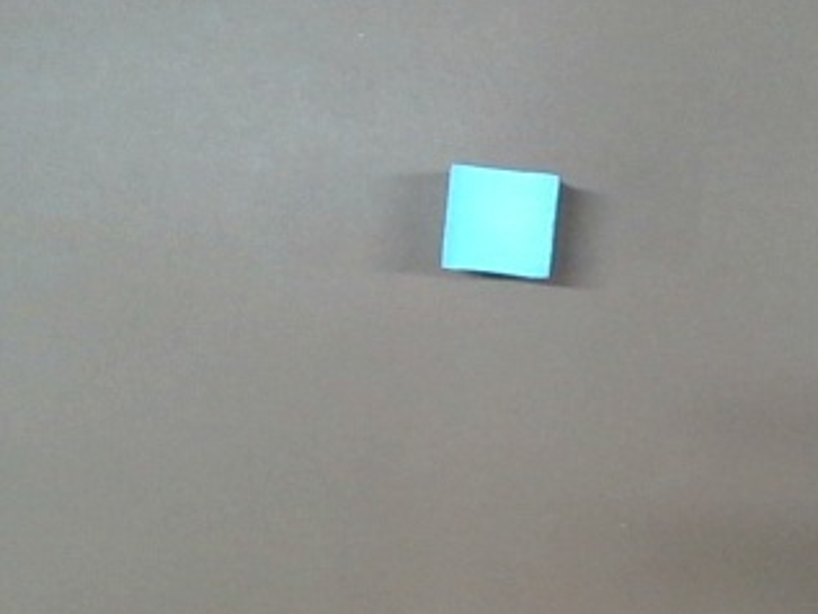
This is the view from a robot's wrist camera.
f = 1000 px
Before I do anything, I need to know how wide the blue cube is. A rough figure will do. around 60mm
